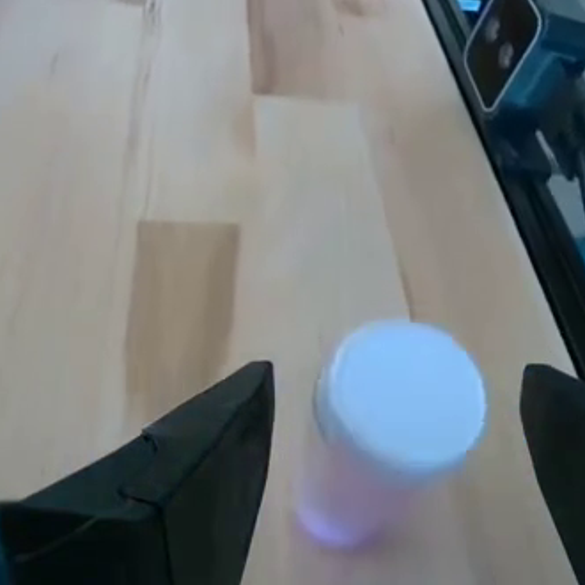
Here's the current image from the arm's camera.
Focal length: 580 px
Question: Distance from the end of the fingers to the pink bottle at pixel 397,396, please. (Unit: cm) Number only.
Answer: 1.9

